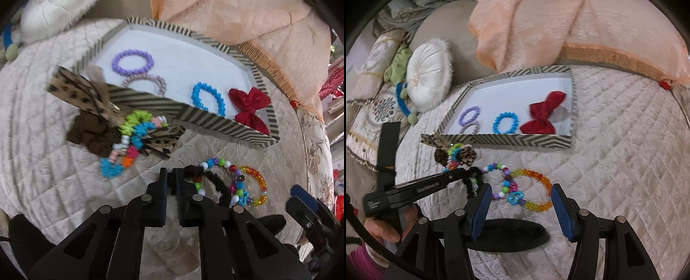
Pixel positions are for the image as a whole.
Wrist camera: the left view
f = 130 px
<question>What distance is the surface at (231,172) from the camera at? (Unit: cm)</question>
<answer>15.4 centimeters</answer>
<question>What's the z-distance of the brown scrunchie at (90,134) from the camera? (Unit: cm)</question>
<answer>10.9 centimeters</answer>
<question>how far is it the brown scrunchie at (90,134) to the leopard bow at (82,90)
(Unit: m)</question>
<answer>0.042 meters</answer>
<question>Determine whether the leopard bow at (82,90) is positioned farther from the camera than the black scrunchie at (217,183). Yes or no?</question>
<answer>no</answer>
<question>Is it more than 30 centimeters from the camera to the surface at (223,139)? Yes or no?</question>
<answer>no</answer>
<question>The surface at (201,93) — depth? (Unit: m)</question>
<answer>0.192 meters</answer>
